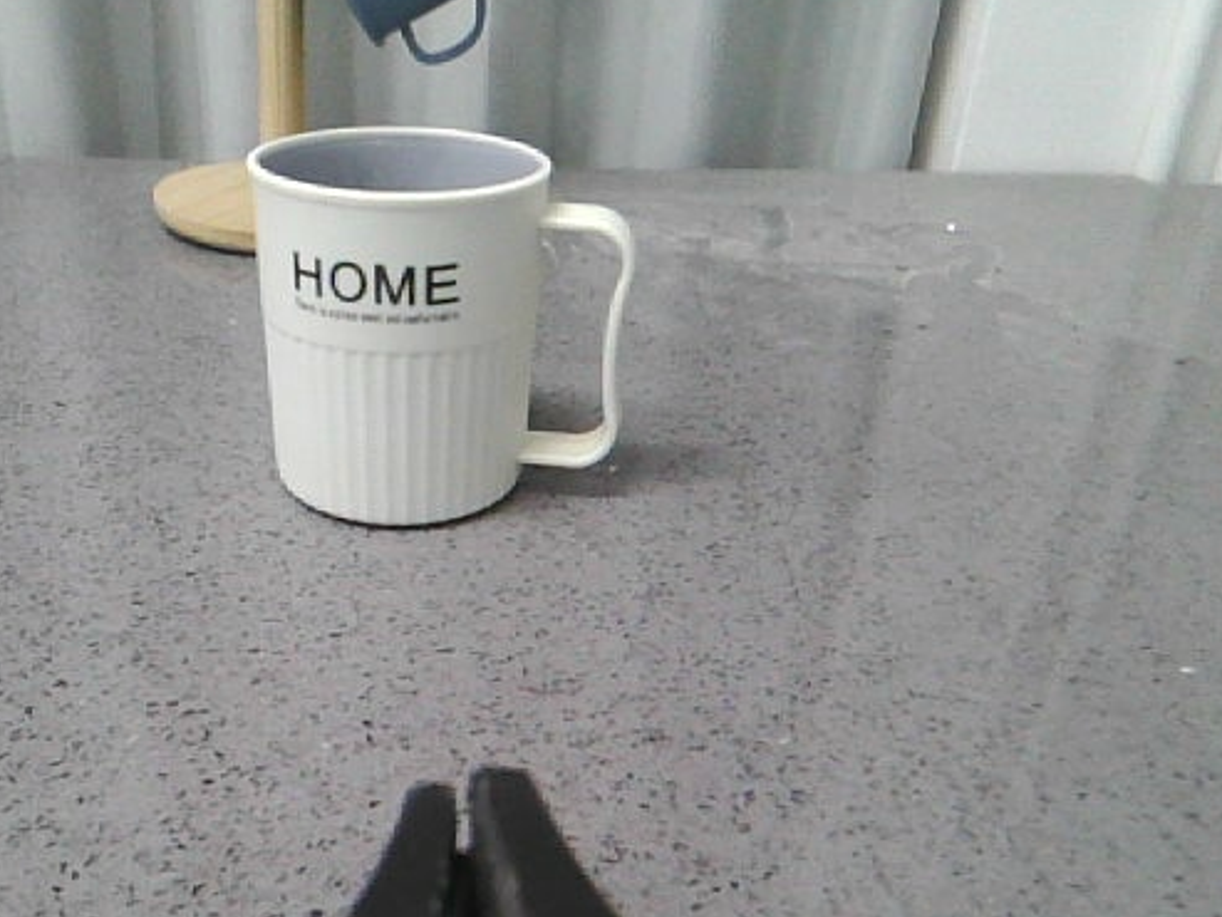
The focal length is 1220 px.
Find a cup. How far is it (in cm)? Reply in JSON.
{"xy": [397, 234], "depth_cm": 30.7}
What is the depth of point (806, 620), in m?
0.32
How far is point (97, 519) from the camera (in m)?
0.36
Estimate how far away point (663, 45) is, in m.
0.76
